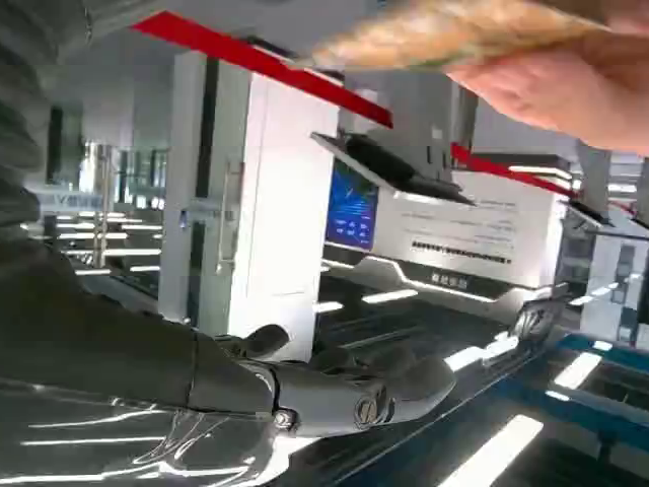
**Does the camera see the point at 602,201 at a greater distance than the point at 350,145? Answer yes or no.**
yes

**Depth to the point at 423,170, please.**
About 110.0 centimetres from the camera.

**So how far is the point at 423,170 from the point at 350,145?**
Just about 19.9 centimetres.

